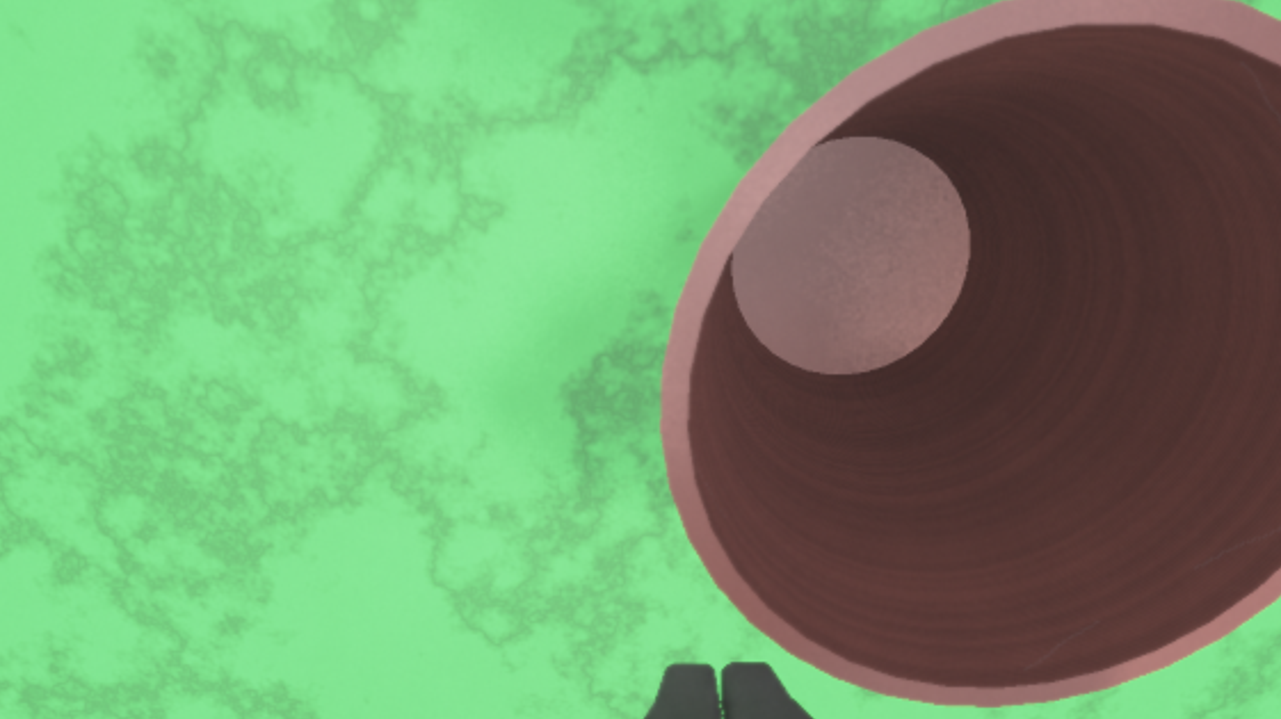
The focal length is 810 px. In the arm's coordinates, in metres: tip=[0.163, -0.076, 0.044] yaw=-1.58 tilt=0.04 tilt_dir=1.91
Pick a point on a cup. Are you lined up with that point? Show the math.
Cup: pixel (1051, 345)
Going straight down, the gripper lands at: (694, 432)
Offset right in the image ≈ 0.061 m
Offset up in the image ≈ 0.032 m
Image right, in the arm's axes = (cos(yaw), sin(yaw)) = (cos(-1.58), sin(-1.58)) = (-0.009, -1.000)
Image up, in the arm's axes = (-sin(yaw), cos(yaw)) = (1.000, -0.009)
Move = offset right · image right + offset up · image up = 0.061 · (-0.009, -1.000) + 0.032 · (1.000, -0.009) = (0.031, -0.061) m
Goal = tip + move = (0.163, -0.076) + (0.031, -0.061) = (0.194, -0.137) m
Length of the move = √(0.031² + (-0.061)²) = 0.068 m
Lined up (within 0.02 m)? 0.068 ≥ 0.02, so no
